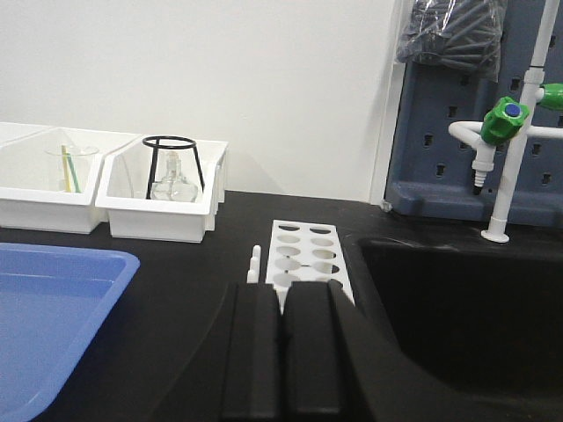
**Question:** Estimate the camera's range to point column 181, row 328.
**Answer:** Around 44.1cm

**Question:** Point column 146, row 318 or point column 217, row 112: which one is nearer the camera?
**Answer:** Point column 146, row 318

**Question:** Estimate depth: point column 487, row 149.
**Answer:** Around 54.9cm

